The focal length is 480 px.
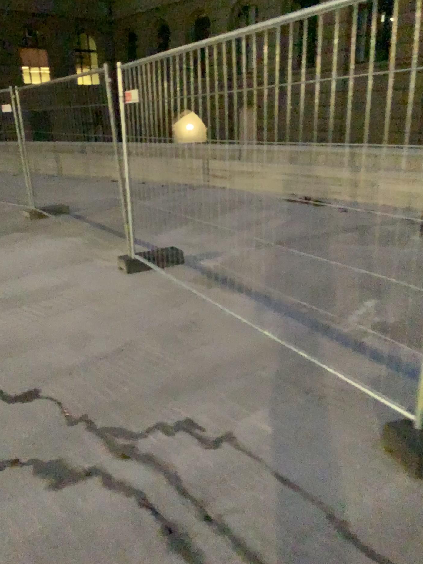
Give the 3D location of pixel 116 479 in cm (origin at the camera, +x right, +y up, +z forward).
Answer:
(-42, -86, 211)

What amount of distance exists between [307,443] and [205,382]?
2.56ft

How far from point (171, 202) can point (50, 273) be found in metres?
1.74

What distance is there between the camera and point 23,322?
3765mm

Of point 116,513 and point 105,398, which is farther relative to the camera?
point 105,398

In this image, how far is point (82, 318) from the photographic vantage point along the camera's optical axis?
12.5ft

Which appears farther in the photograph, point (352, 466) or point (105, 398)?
point (105, 398)

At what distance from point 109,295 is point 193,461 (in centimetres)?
231

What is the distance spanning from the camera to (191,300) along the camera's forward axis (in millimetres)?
4069

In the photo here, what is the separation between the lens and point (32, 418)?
8.40ft

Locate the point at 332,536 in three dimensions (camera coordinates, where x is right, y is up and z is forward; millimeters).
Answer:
(445, -937, 1776)

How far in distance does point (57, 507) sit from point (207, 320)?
191cm

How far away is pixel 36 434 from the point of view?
2.43m

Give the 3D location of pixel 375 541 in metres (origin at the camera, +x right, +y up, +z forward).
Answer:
(0.59, -0.94, 1.75)

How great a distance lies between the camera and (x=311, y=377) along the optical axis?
2.85m

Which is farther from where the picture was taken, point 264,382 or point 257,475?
point 264,382

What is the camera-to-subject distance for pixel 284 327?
3.48m

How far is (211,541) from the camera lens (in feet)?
5.74

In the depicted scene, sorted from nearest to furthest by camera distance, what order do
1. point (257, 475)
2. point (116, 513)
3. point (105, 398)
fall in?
1. point (116, 513)
2. point (257, 475)
3. point (105, 398)

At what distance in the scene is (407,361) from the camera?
295 cm

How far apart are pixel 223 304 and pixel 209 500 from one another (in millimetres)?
2104

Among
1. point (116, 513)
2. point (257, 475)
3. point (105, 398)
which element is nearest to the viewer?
point (116, 513)

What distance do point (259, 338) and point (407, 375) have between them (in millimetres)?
1005
